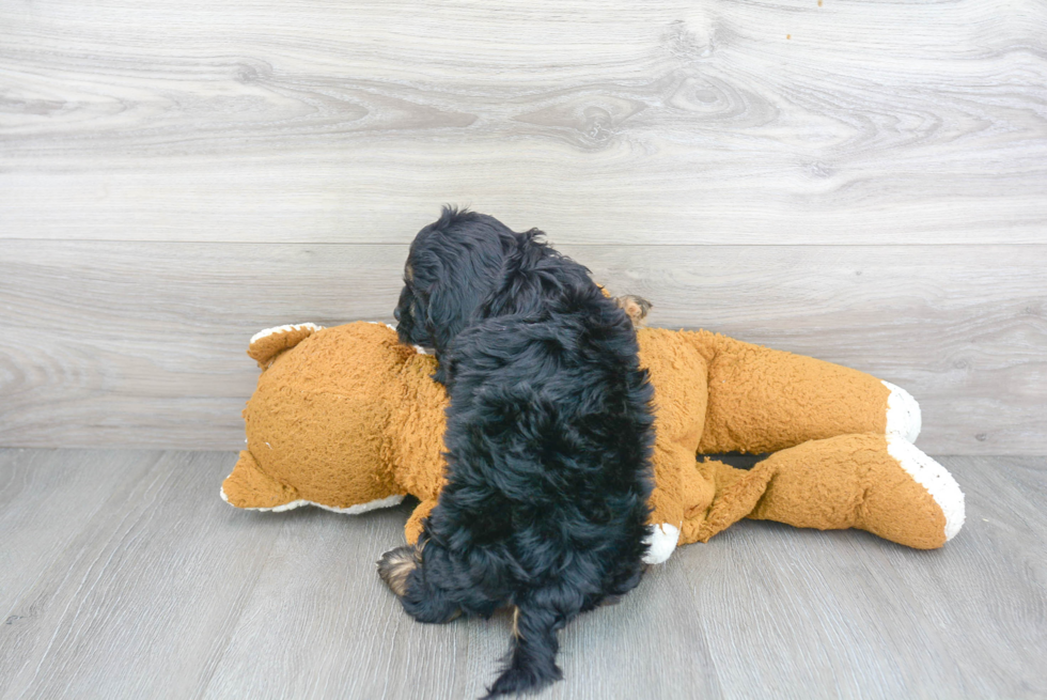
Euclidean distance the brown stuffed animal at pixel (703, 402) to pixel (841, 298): 18.9 cm
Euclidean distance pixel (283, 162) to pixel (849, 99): 51.6 cm
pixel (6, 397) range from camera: 86.7 cm
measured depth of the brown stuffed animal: 74.7 cm
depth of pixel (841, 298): 81.9 cm
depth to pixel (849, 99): 77.0 cm
